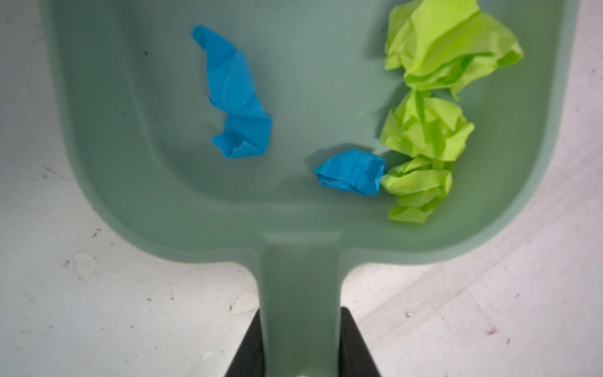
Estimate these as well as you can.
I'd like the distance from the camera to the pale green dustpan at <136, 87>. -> 9 cm.
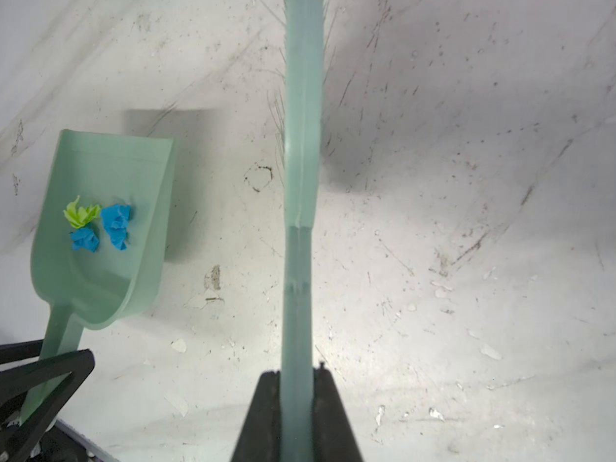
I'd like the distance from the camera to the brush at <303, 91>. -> 8 cm.
